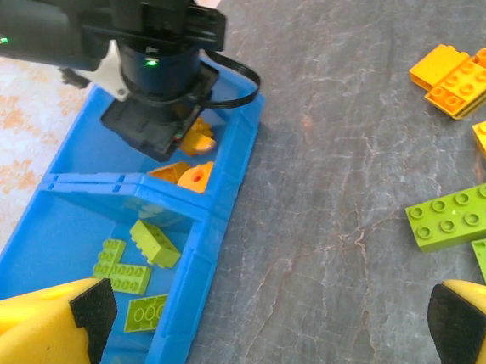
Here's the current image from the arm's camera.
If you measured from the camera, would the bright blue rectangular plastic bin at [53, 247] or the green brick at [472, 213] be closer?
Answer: green brick
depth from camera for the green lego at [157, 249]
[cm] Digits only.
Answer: 35.8
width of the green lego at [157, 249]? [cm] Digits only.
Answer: 3.2
